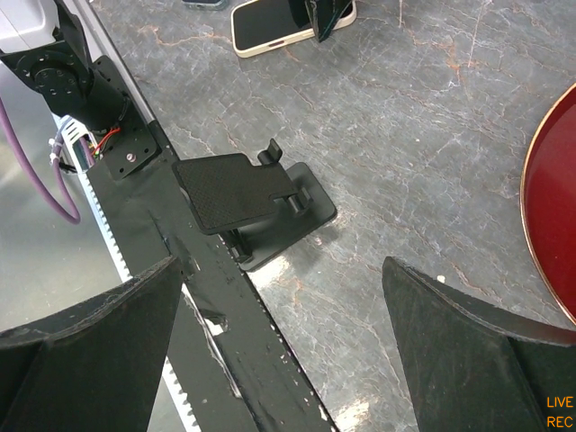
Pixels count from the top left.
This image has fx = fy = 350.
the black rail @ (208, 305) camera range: 0.363 m
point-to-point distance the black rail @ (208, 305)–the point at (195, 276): 0.035 m
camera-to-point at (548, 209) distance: 0.293 m
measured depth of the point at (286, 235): 0.357 m
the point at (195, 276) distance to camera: 0.376 m
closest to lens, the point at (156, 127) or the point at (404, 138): The point at (404, 138)
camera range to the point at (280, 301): 0.346 m
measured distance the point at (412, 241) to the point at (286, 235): 0.120 m
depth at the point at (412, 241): 0.325 m
